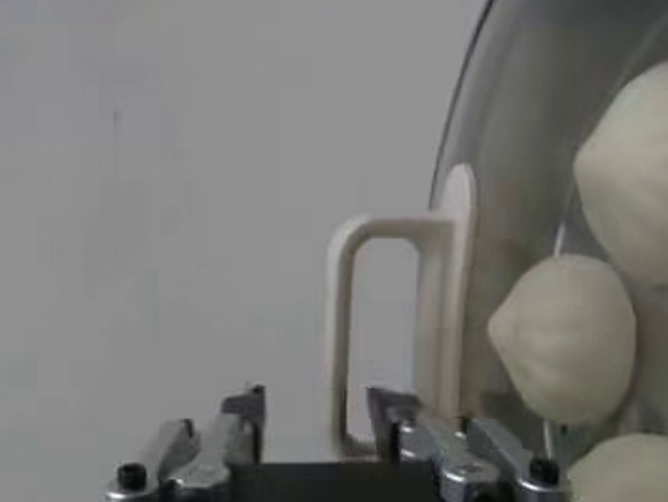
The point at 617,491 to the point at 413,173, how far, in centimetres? 38.4 centimetres.
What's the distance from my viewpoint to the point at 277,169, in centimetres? 55.2 centimetres.
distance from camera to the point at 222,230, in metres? 0.550 metres.
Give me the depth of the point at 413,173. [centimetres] 56.1 centimetres.
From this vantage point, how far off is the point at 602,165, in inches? 8.4 inches.
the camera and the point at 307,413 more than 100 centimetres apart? Nope.
